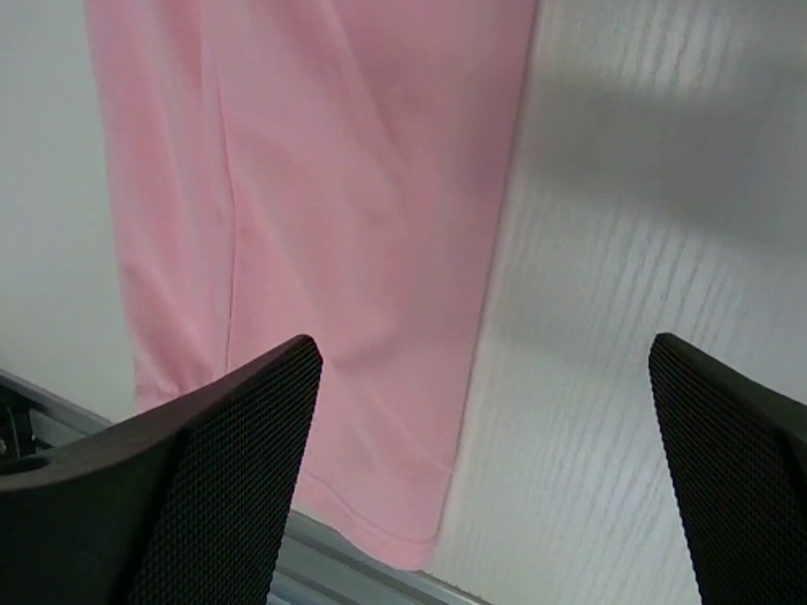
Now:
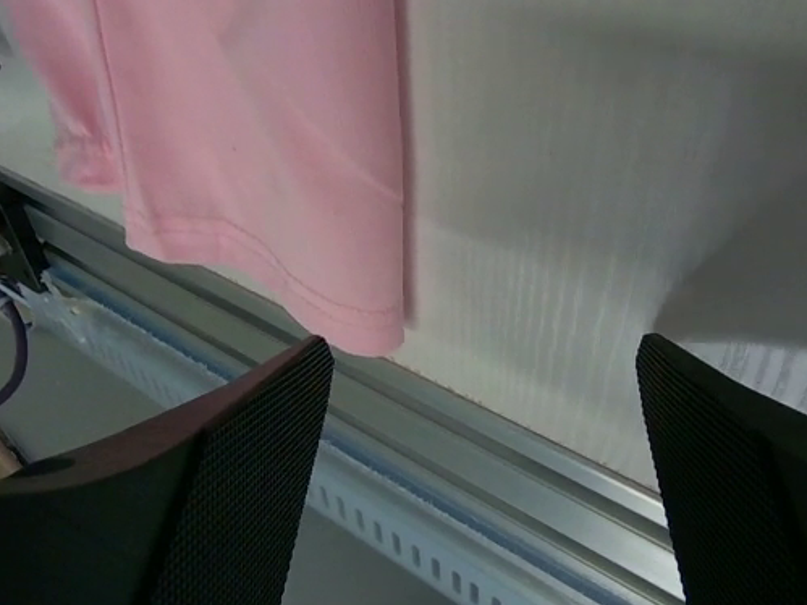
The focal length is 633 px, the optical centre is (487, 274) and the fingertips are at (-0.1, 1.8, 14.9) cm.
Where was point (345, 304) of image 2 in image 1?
[401, 536]
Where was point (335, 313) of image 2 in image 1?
[391, 542]
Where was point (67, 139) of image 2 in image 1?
[154, 394]
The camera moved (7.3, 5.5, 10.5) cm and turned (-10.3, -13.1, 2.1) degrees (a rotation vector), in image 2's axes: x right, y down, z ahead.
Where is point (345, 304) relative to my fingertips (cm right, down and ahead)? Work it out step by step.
Same point in image 1: (401, 536)
Lens distortion: small
With the camera's turn undone = (401, 536) rotated by (10.3, 13.1, -2.1) degrees = (555, 410)
Shift in x = 555 − 345 = 210 px
Pixels from centre = 555 − 487 = 68 px
Depth = (focal length × move right − pixels from centre × move ahead) / shift = (633 × 7.3 − 68 × 10.5) / 210 = (4620.9 − 714) / 210 = 3906.9 / 210 = 18.6 cm
Right of the camera = (x − centre x) × depth / focal length = (345 − 487) × 18.6 / 633 = -4.2 cm
Down from the camera = (y − centre y) × depth / focal length = (304 − 274) × 18.6 / 633 = 0.9 cm
Offset = (right, down, depth) − fingertips = (-4.2, 0.9, 18.6) − (-0.1, 1.8, 14.9) = (-4.1, -0.9, 3.7) cm
Between the fingers? no
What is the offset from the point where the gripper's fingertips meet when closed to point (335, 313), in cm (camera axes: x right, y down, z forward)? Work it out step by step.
Same point in image 1: (391, 542)
Lens distortion: small
With the camera's turn undone = (391, 542) rotated by (10.3, 13.1, -2.1) degrees = (545, 415)
Shift in x = 545 − 335 = 210 px
Pixels from centre = 545 − 487 = 58 px
Depth = (focal length × move right − pixels from centre × move ahead) / shift = (633 × 7.3 − 58 × 10.5) / 210 = (4620.9 − 609) / 210 = 4011.9 / 210 = 19.1 cm
Right of the camera = (x − centre x) × depth / focal length = (335 − 487) × 19.1 / 633 = -4.6 cm
Down from the camera = (y − centre y) × depth / focal length = (313 − 274) × 19.1 / 633 = 1.2 cm
Offset = (right, down, depth) − fingertips = (-4.6, 1.2, 19.1) − (-0.1, 1.8, 14.9) = (-4.5, -0.6, 4.2) cm
Between the fingers? no
